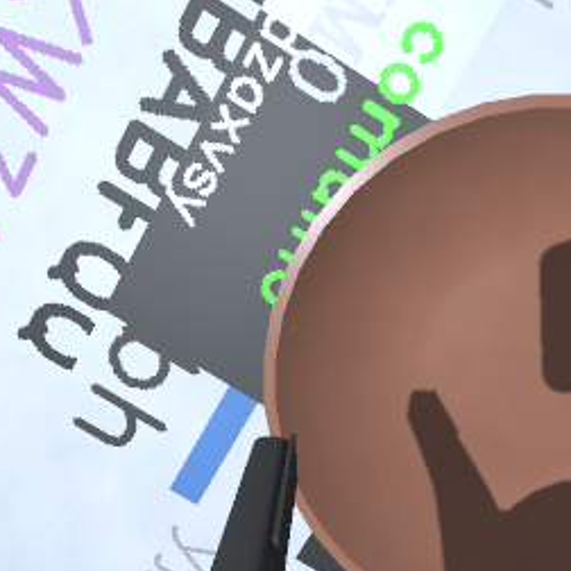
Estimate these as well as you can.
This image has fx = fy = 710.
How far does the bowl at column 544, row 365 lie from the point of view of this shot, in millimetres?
It's roughly 192 mm from the lens.
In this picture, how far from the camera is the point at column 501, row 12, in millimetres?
190 mm or so.
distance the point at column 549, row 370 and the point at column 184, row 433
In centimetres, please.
Approximately 11.0 cm.
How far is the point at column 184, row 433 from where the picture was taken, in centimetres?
It's roughly 21.8 cm from the lens.
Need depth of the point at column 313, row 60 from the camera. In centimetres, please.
About 20.1 cm.
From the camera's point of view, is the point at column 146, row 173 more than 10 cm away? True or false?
True
